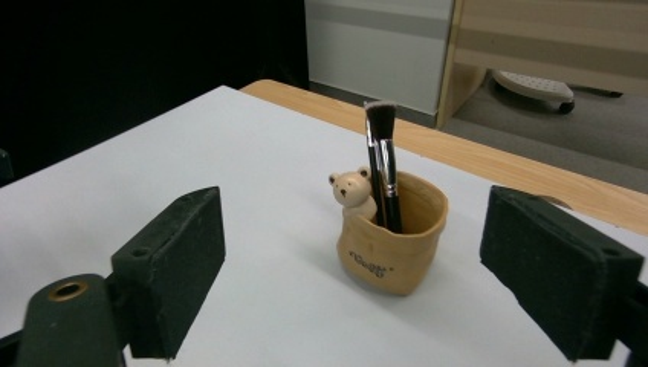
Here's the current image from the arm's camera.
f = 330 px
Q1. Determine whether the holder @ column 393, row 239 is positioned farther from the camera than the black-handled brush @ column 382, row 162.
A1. nope

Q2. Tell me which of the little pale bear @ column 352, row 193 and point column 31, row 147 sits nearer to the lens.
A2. The closer one is the little pale bear @ column 352, row 193.

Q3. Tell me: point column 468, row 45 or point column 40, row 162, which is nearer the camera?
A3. point column 40, row 162

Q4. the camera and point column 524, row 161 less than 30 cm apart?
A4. nope

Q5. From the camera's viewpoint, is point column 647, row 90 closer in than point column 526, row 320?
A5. nope

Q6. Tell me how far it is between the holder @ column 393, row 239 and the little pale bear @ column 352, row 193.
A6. My estimate is 4.2 cm.

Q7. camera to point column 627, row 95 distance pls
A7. Point column 627, row 95 sits about 171.9 cm away.

